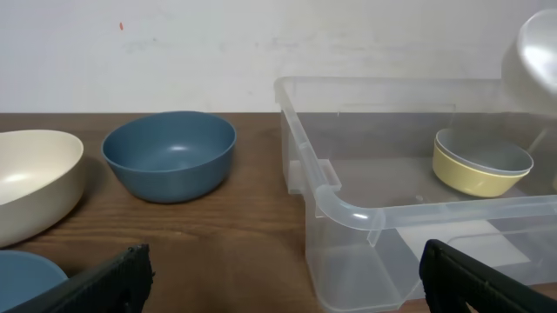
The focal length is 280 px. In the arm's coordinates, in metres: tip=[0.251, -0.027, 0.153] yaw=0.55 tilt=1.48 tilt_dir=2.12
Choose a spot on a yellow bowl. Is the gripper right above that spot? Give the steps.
Yellow bowl: pixel (476, 183)
Going straight down, the gripper lands: below the picture
Error right in the picture ≈ 0.260 m
Error up in the picture ≈ 0.227 m
Picture right, in the arm's axes = (cos(yaw), sin(yaw)) = (cos(0.55), sin(0.55)) = (0.853, 0.523)
Picture up, in the arm's axes = (-sin(yaw), cos(yaw)) = (-0.523, 0.853)
Move = error right × picture right + error up × picture up = 0.260 × (0.853, 0.523) + 0.227 × (-0.523, 0.853) = (0.103, 0.330) m
Goal = tip + move = (0.251, -0.027) + (0.103, 0.330) = (0.354, 0.303) m
Length of the move = √(0.103² + 0.330²) = 0.346 m
Lined up (within 0.02 m)? 0.346 ≥ 0.02, so no
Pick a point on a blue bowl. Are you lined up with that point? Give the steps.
Blue bowl: pixel (167, 152)
Going straight down, the gripper lands: below the picture
Error right in the picture ≈ -0.162 m
Error up in the picture ≈ 0.306 m
Picture right, in the arm's axes = (cos(yaw), sin(yaw)) = (cos(0.55), sin(0.55)) = (0.853, 0.523)
Picture up, in the arm's axes = (-sin(yaw), cos(yaw)) = (-0.523, 0.853)
Move = error right × picture right + error up × picture up = -0.162 × (0.853, 0.523) + 0.306 × (-0.523, 0.853) = (-0.298, 0.176) m
Goal = tip + move = (0.251, -0.027) + (-0.298, 0.176) = (-0.047, 0.149) m
Length of the move = √((-0.298)² + 0.176²) = 0.346 m
Lined up (within 0.02 m)? 0.346 ≥ 0.02, so no
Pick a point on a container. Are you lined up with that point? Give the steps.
Container: pixel (362, 123)
Going straight down, the gripper lands: below the picture
Error right in the picture ≈ 0.127 m
Error up in the picture ≈ 0.321 m
Picture right, in the arm's axes = (cos(yaw), sin(yaw)) = (cos(0.55), sin(0.55)) = (0.853, 0.523)
Picture up, in the arm's axes = (-sin(yaw), cos(yaw)) = (-0.523, 0.853)
Move = error right × picture right + error up × picture up = 0.127 × (0.853, 0.523) + 0.321 × (-0.523, 0.853) = (-0.060, 0.340) m
Goal = tip + move = (0.251, -0.027) + (-0.060, 0.340) = (0.191, 0.313) m
Length of the move = √((-0.060)² + 0.340²) = 0.345 m
Lined up (within 0.02 m)? 0.345 ≥ 0.02, so no
